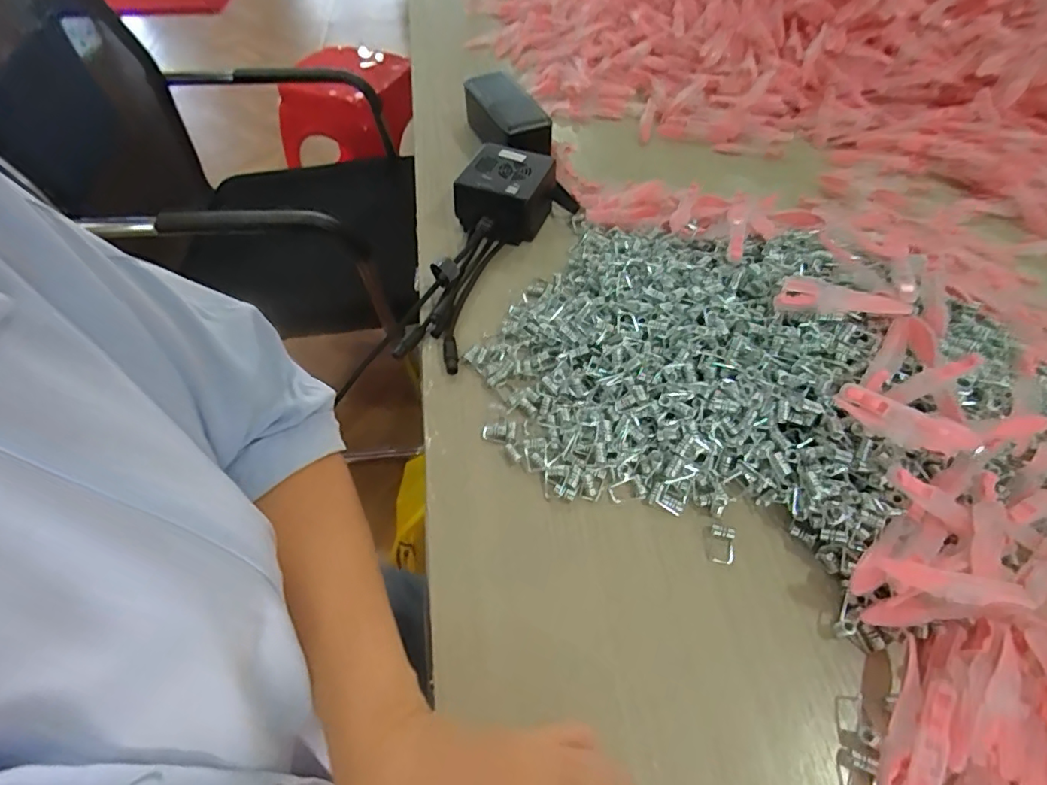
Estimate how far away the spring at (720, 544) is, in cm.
32.4
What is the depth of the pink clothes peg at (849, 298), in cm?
36.1
